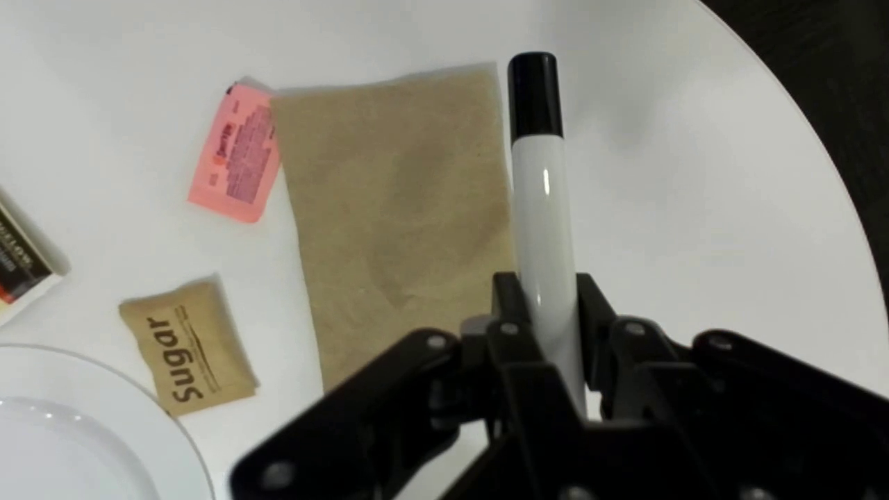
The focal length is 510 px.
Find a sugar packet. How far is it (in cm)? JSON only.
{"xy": [188, 346], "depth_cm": 25.2}
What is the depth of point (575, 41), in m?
0.246
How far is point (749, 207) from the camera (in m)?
0.263
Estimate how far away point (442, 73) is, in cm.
24.5
